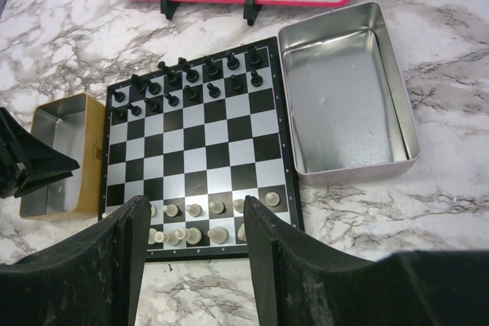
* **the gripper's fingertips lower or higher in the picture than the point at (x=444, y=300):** higher
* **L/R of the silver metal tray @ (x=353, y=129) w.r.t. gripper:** right
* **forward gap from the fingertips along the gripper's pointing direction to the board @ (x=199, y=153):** 7.1 inches
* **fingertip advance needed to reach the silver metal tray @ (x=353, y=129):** 6.6 inches
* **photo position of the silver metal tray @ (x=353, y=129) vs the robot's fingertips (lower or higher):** higher
